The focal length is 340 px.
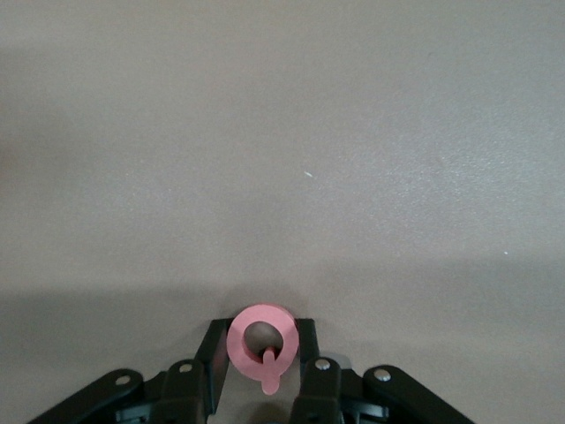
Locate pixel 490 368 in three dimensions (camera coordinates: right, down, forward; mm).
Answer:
(96, 73, 158)

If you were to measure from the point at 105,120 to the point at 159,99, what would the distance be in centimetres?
2.9

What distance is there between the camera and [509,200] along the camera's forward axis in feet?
0.541

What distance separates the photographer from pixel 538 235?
0.536 feet

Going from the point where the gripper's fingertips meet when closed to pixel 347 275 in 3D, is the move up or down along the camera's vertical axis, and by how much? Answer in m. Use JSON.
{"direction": "up", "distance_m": 0.030}

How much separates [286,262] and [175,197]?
0.063 m

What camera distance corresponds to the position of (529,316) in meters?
0.160

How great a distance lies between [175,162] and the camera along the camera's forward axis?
0.554ft

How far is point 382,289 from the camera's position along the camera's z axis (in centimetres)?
16.2

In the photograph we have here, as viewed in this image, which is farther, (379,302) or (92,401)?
(379,302)

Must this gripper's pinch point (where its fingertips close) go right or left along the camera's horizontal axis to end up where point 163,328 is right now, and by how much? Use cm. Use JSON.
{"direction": "left", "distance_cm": 4.7}

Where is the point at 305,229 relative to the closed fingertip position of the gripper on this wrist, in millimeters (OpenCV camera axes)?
(21, -52, 1)

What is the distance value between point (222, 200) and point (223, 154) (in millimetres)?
23

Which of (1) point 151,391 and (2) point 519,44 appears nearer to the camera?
(1) point 151,391

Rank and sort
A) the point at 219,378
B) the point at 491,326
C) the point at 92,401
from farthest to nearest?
the point at 491,326, the point at 219,378, the point at 92,401

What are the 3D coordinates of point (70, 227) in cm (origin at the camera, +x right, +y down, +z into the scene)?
(-10.6, 0.7, 16.7)

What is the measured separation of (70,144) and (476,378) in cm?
22.7

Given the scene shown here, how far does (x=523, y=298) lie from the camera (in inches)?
6.32

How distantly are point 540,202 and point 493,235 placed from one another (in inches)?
1.12

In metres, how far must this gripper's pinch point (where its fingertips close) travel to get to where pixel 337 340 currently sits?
0.036

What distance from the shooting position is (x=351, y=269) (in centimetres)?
16.3

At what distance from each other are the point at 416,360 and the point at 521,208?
90 mm

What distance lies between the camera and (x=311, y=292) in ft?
0.532

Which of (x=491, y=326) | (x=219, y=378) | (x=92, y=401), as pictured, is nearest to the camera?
(x=92, y=401)

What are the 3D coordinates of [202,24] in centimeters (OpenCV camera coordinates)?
(-4.2, -9.8, 17.5)

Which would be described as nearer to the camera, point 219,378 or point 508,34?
point 219,378

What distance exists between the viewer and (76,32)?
176 millimetres
